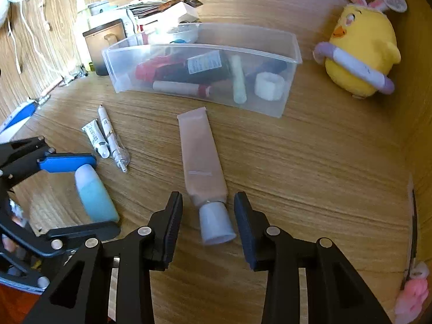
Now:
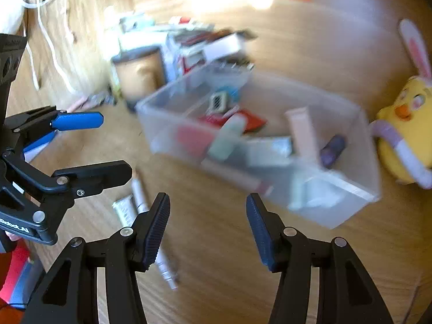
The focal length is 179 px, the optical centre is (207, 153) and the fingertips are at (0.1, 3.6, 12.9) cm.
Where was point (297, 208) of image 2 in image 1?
[242, 102]
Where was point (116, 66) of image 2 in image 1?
[85, 38]
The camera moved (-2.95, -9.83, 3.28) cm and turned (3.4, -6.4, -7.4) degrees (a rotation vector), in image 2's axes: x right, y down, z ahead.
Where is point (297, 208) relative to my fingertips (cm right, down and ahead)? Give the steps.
In image 1: (242, 102)
Lens distortion: too large to triangulate
Estimated depth ≈ 16.0 cm
Right of the camera ≈ 9.2 cm
Down from the camera ≈ 5.6 cm
Offset = (right, down, depth) − fingertips = (9.2, 5.6, 16.0) − (0.1, 3.6, 12.9) = (9.1, 2.0, 3.1) cm
Between the fingers? no
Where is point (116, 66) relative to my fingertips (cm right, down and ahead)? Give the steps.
In image 1: (85, 38)
Lens distortion: too large to triangulate
Estimated depth ≈ 24.3 cm
Right of the camera ≈ -15.0 cm
Down from the camera ≈ -14.3 cm
Offset = (right, down, depth) − fingertips = (-15.0, -14.3, 24.3) − (0.1, 3.6, 12.9) = (-15.1, -17.9, 11.4) cm
Between the fingers? no
